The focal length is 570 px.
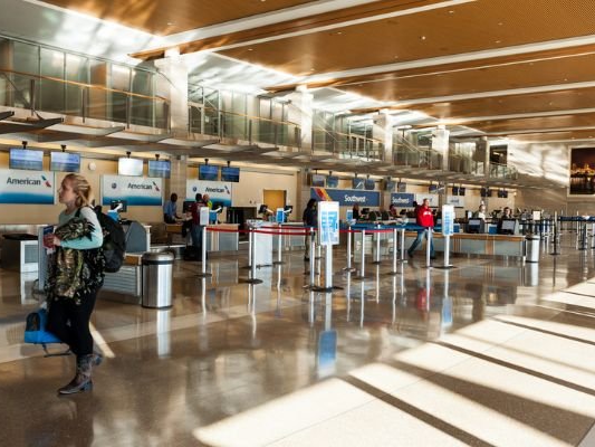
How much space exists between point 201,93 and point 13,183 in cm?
856

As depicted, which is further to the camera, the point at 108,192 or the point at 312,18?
the point at 108,192

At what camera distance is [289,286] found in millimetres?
10499

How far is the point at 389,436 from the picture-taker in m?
3.65

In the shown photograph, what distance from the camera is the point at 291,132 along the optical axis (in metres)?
23.3

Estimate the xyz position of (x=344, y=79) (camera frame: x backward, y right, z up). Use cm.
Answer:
(-2125, 175, 536)

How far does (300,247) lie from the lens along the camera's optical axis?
19799 mm

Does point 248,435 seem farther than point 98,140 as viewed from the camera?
No

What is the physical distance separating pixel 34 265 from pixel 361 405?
10101 millimetres

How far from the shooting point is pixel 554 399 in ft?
14.7

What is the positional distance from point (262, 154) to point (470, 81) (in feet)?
27.1

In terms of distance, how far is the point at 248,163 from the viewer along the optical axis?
2358 cm

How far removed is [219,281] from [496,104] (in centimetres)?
1989

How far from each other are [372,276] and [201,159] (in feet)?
36.6

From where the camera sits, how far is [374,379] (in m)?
4.89

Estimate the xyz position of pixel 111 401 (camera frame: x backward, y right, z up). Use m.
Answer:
(-4.18, -1.38, -1.31)

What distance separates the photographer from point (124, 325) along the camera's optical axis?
686 centimetres

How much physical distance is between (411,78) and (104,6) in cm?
1151

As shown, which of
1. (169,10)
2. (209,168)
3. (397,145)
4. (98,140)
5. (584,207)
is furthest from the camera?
(584,207)

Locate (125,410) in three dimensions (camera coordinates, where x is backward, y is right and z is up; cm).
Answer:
(-401, -122, -132)

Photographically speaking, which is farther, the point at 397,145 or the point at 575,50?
the point at 397,145

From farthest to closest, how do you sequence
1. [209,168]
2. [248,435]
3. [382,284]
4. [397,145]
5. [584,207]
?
[584,207], [397,145], [209,168], [382,284], [248,435]

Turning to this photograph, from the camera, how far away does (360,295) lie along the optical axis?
9.52m
